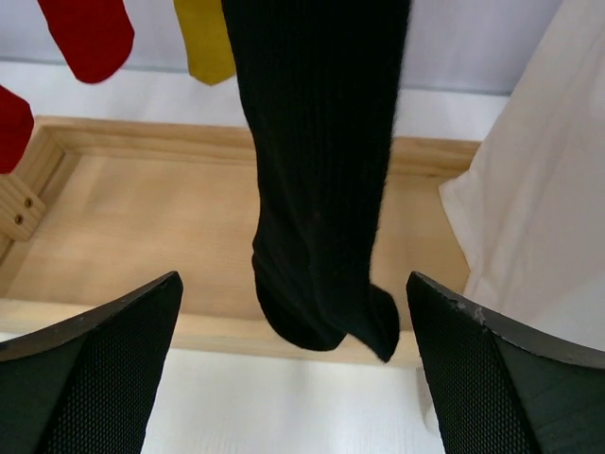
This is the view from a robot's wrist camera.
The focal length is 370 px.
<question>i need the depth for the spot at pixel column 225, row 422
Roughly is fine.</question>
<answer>~12 inches</answer>
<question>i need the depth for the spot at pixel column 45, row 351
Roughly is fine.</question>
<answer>~3 inches</answer>
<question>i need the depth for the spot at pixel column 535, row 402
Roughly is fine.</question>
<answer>~3 inches</answer>
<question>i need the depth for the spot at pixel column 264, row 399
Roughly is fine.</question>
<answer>~12 inches</answer>
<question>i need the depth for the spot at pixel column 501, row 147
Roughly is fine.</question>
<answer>~13 inches</answer>
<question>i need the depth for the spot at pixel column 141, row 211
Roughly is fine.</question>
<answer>~16 inches</answer>
